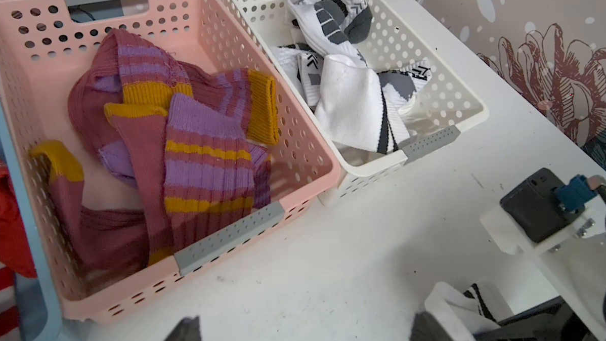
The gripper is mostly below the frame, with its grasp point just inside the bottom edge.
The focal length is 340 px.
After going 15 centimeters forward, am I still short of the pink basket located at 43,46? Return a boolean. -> true
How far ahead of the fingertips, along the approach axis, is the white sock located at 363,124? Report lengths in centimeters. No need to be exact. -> About 23 centimeters.
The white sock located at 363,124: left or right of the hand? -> The white sock located at 363,124? right.
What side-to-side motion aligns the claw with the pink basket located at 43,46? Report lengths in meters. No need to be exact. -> 0.27 meters to the left to line up with the pink basket located at 43,46.
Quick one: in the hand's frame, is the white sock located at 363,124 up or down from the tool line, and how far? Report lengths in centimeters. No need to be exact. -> For the arm to point straight at the white sock located at 363,124, its up/down shift in the end effector's frame is 5 centimeters down.
